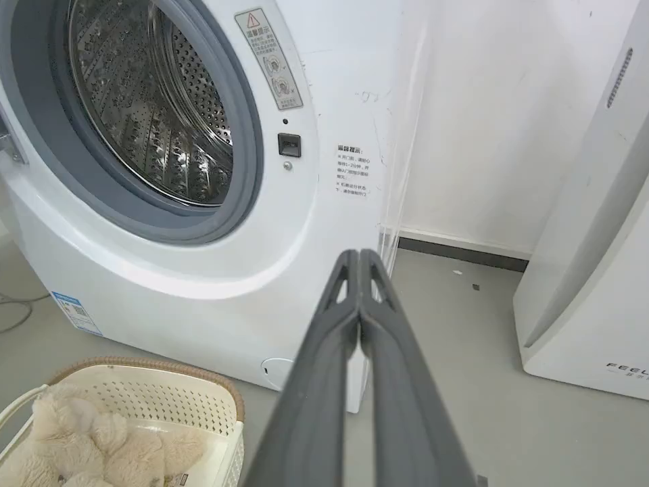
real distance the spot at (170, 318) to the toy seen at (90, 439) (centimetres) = 19.1
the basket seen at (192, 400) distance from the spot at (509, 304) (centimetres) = 72.8
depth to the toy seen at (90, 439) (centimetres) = 42.6
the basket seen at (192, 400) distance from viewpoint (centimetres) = 51.7
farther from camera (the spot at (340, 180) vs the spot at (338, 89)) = spot at (340, 180)
